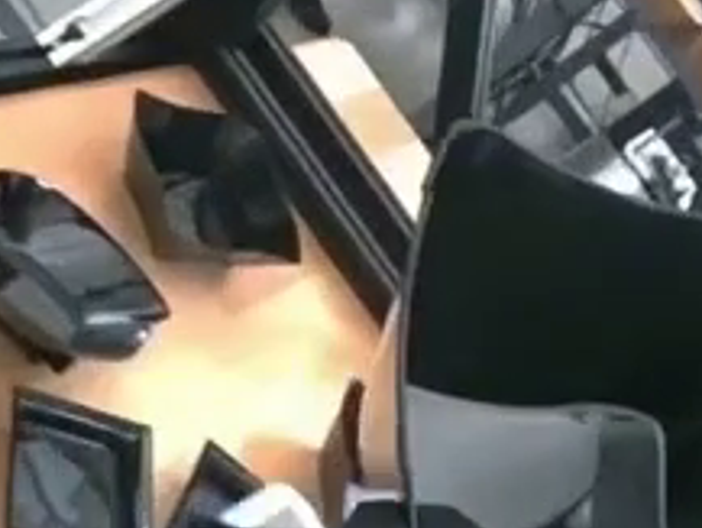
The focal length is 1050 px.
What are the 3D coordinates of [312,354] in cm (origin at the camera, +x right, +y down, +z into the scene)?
(-2.1, 4.8, 55.1)

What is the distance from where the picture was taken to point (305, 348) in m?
0.550

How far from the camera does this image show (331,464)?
49.2cm

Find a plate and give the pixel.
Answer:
[677,419]

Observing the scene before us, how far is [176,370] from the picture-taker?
47.2cm

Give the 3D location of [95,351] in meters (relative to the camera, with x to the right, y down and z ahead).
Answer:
(-0.100, 0.034, 0.404)

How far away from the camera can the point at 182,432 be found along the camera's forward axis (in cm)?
45.1

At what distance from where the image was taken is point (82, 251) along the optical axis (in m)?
0.418

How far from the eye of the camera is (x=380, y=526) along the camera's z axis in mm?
94

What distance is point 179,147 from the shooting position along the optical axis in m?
0.524

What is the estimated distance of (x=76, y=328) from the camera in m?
0.401
